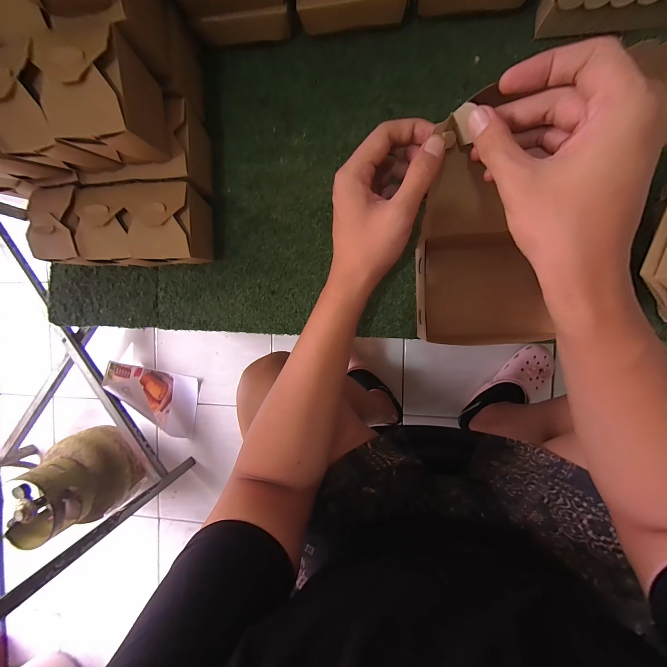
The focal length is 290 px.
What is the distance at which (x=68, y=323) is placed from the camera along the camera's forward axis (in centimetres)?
50.3

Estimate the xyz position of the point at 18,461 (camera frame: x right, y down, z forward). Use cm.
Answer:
(-112.8, 46.0, 102.3)

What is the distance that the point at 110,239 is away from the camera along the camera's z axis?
38.1 cm

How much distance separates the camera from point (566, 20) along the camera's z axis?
0.350 metres

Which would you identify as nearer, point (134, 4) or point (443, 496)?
point (134, 4)

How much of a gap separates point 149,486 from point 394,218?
37.44 inches

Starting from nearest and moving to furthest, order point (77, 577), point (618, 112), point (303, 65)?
1. point (618, 112)
2. point (303, 65)
3. point (77, 577)

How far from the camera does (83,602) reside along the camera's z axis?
126.6 cm

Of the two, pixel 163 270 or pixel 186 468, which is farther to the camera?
pixel 186 468

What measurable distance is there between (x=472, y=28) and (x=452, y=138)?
32.1 cm

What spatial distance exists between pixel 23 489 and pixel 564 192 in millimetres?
1171

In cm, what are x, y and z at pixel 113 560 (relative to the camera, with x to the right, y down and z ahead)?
(-106.1, 109.3, 137.4)

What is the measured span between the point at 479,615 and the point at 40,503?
103.6 centimetres

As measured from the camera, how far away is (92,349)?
88.1 cm

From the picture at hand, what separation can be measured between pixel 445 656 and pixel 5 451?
55.68 inches

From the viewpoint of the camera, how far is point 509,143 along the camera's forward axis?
0.634 feet

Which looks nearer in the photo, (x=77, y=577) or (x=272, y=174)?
(x=272, y=174)

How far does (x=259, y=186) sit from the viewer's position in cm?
44.2

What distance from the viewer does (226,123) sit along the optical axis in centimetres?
43.7

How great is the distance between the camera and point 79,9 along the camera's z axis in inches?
11.03

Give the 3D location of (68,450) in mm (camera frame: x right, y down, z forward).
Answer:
(-744, 329, 801)

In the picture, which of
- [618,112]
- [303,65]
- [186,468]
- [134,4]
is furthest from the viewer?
[186,468]

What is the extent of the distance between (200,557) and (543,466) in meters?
0.453
